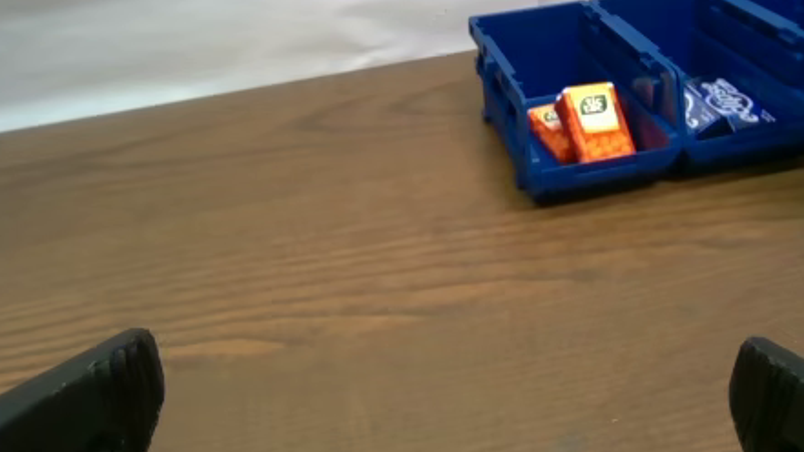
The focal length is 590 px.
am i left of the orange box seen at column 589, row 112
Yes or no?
Yes.
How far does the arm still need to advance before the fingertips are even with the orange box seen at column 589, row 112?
30.1 centimeters.
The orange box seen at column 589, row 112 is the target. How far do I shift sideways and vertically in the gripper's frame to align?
8.4 centimeters right; 7.8 centimeters down.
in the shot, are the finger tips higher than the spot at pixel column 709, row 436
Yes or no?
Yes.
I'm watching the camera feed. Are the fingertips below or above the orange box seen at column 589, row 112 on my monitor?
Below.
